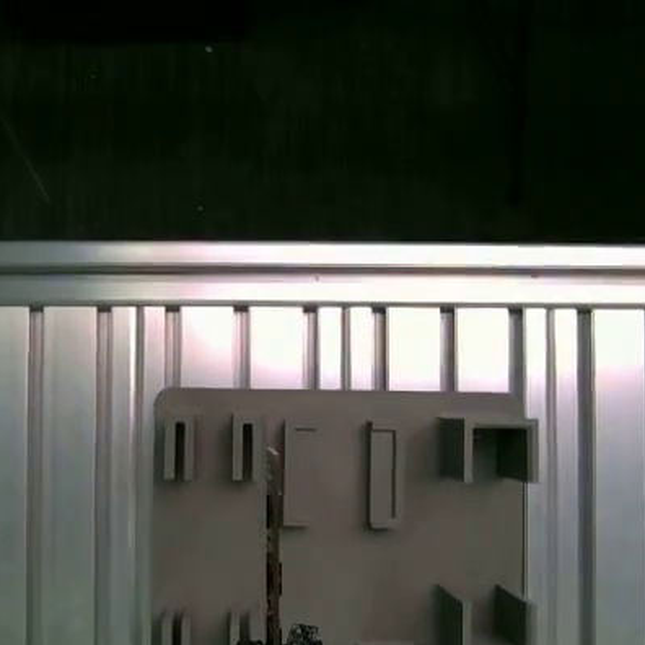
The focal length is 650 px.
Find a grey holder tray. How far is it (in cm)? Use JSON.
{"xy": [403, 538], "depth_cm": 36.1}
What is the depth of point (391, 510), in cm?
35.1
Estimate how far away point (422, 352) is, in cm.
37.1
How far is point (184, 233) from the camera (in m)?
1.167
